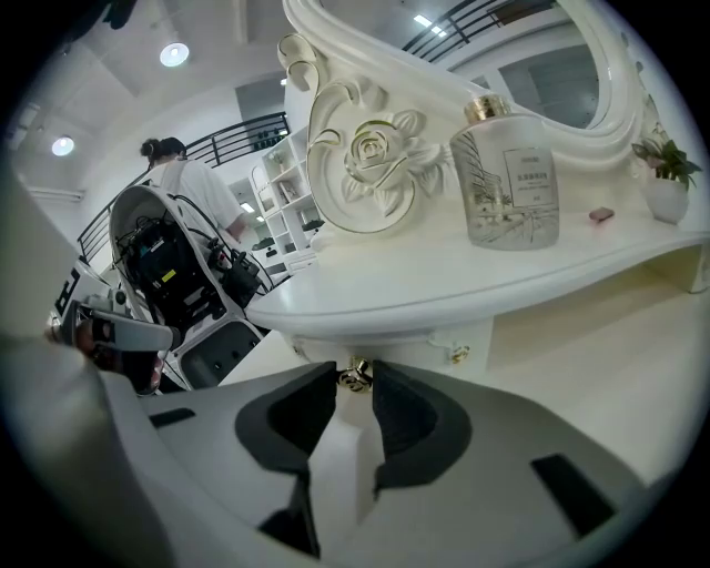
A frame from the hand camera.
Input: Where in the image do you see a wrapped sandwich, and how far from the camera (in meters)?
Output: Wrapped sandwich not found.
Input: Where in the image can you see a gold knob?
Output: <356, 375>
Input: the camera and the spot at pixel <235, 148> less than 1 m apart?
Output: No.
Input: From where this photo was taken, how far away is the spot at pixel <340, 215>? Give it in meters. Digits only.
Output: 0.2
